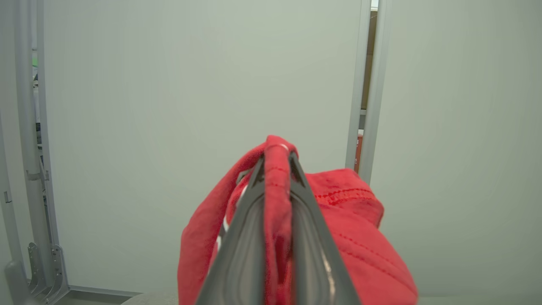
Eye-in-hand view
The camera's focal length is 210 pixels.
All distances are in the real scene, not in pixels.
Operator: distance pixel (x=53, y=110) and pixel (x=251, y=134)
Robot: Approximately 63.1 centimeters.
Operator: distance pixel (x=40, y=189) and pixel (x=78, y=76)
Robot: Approximately 39.6 centimeters.
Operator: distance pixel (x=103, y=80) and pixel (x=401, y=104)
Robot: Approximately 90.2 centimeters.
